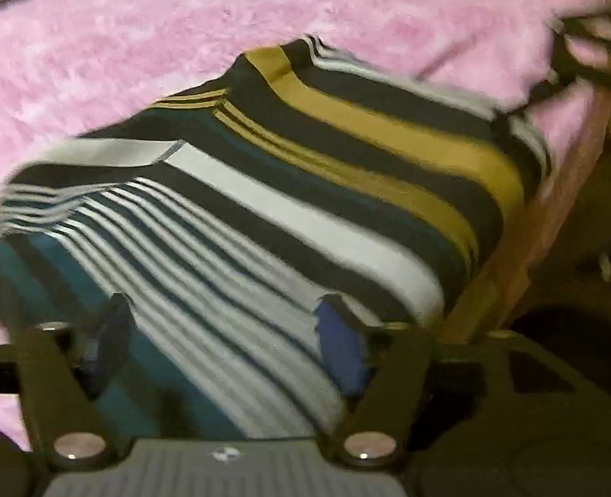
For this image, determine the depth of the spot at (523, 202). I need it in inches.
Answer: 10.4 in.
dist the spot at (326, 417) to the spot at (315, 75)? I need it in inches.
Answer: 9.0 in.
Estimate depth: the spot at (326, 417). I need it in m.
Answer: 0.185 m.
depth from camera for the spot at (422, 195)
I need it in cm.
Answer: 23.9 cm.
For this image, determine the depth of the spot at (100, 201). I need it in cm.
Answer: 26.2 cm.
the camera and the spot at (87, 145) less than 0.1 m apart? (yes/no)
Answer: No.
